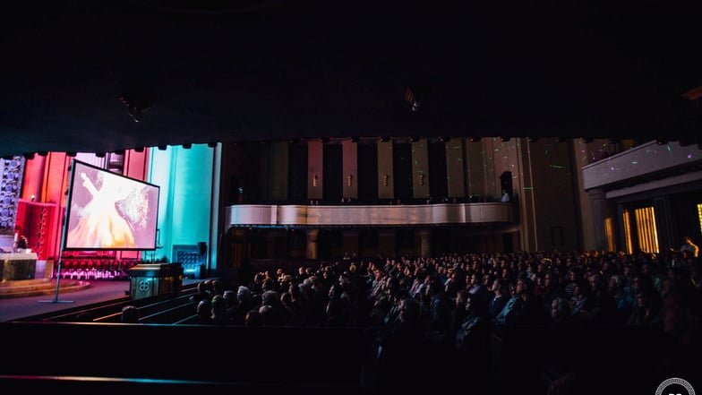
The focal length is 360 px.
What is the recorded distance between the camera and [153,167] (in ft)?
60.8

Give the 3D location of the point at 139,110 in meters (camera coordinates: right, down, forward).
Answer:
(-2.50, -1.02, 4.26)

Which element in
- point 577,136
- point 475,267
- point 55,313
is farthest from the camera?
point 475,267

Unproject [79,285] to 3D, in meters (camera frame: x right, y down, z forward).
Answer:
(-7.68, 2.48, 10.20)

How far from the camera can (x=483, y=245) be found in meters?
24.4

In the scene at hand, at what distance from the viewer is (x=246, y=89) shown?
413 centimetres

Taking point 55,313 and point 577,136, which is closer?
point 55,313

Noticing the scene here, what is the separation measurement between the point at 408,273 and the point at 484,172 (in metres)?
17.1

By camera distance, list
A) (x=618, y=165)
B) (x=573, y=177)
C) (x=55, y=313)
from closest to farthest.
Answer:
(x=55, y=313), (x=618, y=165), (x=573, y=177)

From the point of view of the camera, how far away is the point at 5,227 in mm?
10953

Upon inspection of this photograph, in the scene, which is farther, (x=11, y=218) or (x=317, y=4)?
(x=11, y=218)

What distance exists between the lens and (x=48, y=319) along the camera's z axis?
4574 mm

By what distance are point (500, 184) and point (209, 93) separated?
67.8 ft

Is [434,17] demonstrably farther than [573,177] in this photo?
No

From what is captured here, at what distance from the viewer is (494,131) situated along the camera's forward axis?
5.65 metres

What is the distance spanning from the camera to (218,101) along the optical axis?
449 centimetres

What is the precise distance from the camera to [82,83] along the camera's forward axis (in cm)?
392

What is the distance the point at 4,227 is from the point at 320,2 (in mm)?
13387

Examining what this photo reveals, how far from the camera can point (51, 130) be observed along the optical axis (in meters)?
5.33

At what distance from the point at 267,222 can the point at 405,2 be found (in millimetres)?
17792

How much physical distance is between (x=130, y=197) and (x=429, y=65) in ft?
26.6

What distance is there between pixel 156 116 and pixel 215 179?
14984 mm

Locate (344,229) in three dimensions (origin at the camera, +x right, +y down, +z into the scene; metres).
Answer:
(-0.45, 2.17, 24.23)
